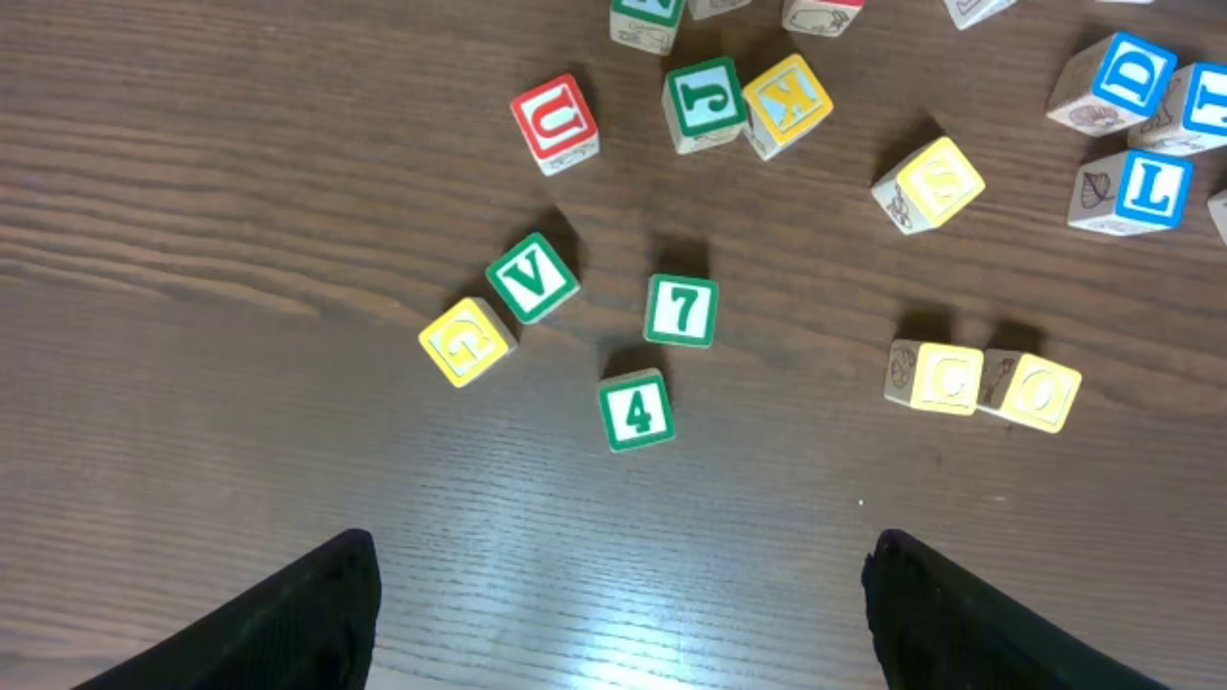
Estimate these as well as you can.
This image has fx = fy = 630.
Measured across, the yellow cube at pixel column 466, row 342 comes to 3.3 centimeters.
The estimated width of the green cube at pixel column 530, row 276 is 3.0 centimeters.
